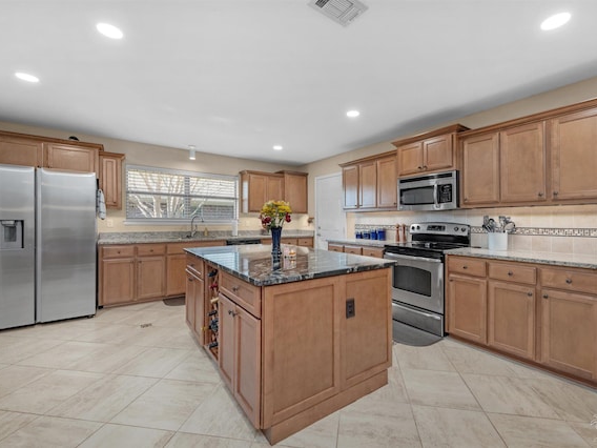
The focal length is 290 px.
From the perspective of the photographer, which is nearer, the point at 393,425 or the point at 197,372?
the point at 393,425

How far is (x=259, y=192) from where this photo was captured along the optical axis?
5.80 metres

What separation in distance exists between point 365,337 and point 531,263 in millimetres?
1588

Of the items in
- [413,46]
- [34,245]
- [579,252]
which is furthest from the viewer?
[34,245]

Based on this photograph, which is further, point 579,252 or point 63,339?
point 63,339

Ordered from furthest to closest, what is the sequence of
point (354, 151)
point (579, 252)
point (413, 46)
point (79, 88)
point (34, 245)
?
1. point (354, 151)
2. point (34, 245)
3. point (79, 88)
4. point (579, 252)
5. point (413, 46)

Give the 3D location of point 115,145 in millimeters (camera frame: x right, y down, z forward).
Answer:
(-2860, -1230, 4716)

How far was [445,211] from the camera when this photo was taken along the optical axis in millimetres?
3664

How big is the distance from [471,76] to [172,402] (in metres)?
3.58

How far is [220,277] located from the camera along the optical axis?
7.18ft

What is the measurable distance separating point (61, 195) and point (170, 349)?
2.41 m

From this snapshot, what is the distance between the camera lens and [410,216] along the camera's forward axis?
13.7 ft

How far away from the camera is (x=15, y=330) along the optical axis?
343 centimetres

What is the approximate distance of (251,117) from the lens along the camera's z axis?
144 inches

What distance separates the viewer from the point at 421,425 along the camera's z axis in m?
1.76

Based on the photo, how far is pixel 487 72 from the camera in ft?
8.09

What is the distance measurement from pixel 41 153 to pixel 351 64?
13.2ft

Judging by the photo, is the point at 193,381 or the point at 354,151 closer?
the point at 193,381

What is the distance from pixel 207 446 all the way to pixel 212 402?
1.35 ft

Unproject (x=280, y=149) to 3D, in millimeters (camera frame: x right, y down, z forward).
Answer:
(-313, -1335, 5247)

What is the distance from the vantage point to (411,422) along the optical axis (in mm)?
1792

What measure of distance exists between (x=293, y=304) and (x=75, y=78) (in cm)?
292

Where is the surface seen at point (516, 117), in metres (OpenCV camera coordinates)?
(2.35, -1.15, 3.00)
